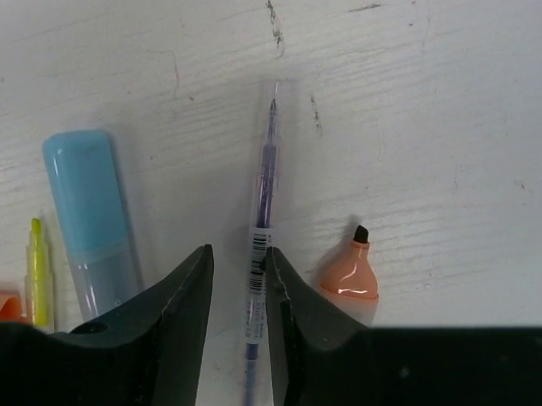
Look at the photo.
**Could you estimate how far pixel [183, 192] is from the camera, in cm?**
about 15.5 cm

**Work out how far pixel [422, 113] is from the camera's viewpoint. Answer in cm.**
about 14.9 cm

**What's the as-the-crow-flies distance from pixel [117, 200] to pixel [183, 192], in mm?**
about 25 mm

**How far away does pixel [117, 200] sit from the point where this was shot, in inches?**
about 5.8 in

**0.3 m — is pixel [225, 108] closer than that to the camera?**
yes

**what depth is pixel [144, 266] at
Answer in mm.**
about 160 mm

